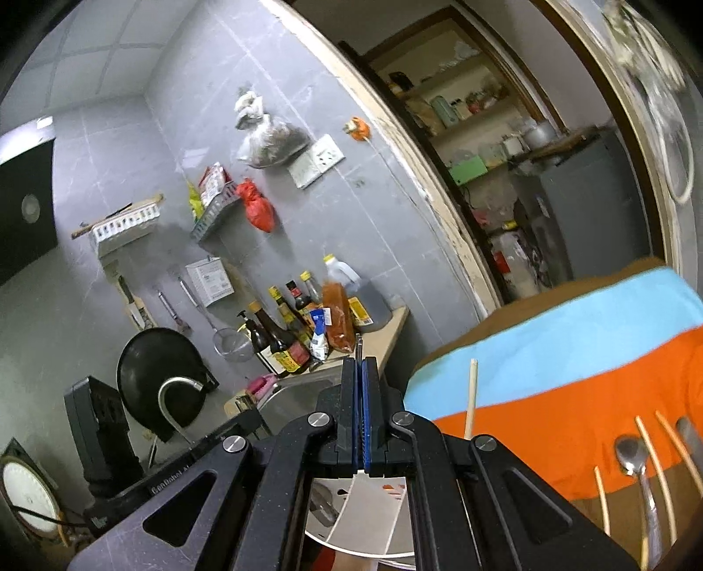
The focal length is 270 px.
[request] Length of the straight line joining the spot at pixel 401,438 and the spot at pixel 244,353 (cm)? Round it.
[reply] 88
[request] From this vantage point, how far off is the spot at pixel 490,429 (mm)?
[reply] 269
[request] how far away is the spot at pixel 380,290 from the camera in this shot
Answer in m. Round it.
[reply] 0.82
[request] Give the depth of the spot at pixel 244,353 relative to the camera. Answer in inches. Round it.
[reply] 34
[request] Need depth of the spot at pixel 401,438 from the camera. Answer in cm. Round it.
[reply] 8
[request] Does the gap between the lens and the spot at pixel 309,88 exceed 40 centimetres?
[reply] Yes.
